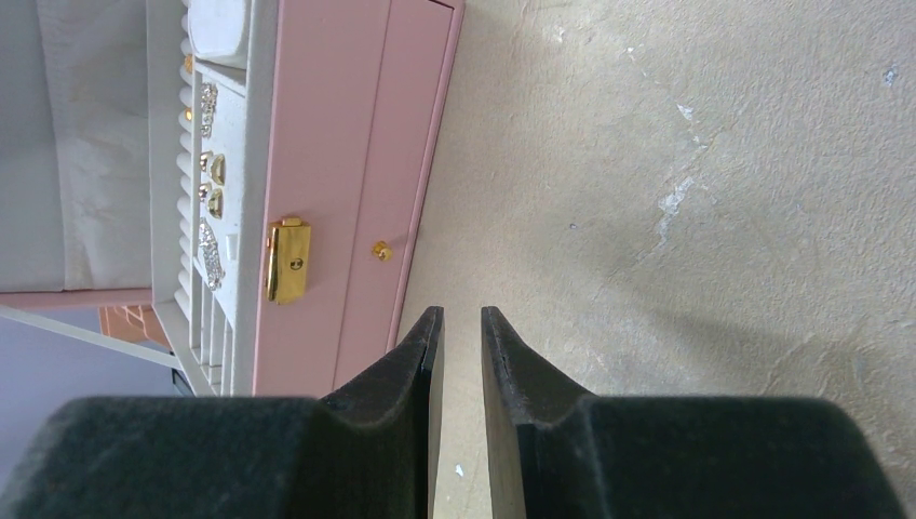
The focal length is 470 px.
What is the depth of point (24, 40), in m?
0.257
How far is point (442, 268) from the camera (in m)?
0.228
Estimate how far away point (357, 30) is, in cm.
17.2
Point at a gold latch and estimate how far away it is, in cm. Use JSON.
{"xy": [287, 231], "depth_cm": 18.4}
